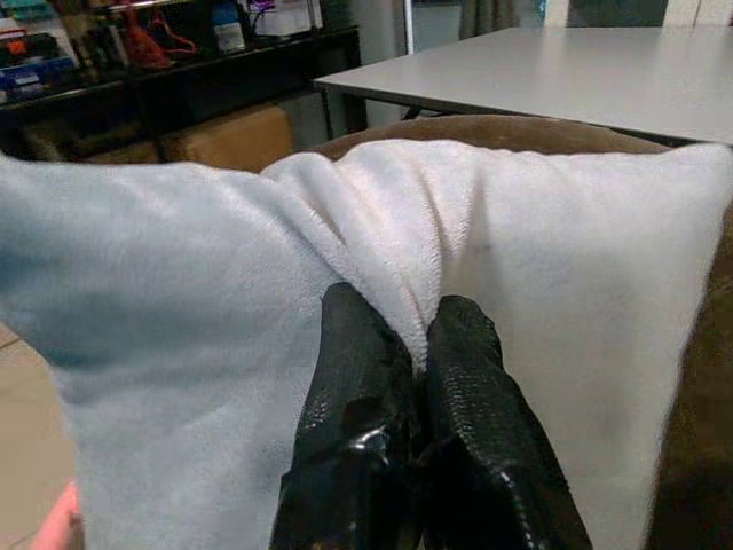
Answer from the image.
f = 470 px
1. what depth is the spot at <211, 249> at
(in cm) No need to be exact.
10
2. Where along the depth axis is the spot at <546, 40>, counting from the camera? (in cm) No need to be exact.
101
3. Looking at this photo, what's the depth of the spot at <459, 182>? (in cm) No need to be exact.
11
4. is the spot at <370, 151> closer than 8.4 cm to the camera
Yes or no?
no
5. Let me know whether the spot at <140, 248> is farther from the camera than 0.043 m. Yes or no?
yes
